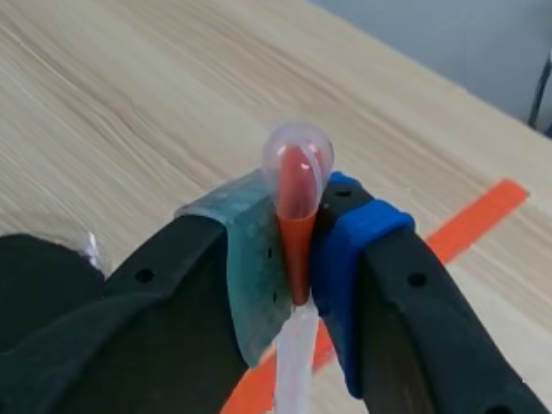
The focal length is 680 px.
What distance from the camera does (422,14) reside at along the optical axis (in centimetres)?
110.3

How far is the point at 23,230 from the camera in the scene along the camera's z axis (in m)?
0.372

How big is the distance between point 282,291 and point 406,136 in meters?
0.355

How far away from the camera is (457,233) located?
0.389 metres

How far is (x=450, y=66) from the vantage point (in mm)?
1143

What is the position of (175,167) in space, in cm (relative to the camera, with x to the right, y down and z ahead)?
(-5.9, -2.4, 41.5)

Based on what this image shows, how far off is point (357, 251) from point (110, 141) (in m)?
0.356

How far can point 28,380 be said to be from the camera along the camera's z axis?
6.6 cm

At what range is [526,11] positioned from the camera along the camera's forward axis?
102.1 centimetres

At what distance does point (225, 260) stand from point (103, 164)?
333 mm

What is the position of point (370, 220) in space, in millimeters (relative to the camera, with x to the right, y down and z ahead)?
(13, 2, 96)

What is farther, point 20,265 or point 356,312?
point 20,265

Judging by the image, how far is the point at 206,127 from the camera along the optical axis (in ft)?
1.459

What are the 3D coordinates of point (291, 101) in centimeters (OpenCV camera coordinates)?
(1.2, -7.3, 47.3)

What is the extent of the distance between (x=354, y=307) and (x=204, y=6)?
1.641 ft

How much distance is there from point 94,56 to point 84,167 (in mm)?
119

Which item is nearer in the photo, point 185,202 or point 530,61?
point 185,202

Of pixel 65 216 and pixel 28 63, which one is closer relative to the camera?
pixel 65 216

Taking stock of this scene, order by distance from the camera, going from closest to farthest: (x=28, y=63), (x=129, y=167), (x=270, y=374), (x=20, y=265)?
1. (x=270, y=374)
2. (x=20, y=265)
3. (x=129, y=167)
4. (x=28, y=63)

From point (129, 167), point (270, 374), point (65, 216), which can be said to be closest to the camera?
point (270, 374)

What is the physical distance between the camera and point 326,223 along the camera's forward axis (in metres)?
0.102

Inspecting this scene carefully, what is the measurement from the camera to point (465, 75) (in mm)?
1142

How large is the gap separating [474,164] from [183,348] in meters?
0.380
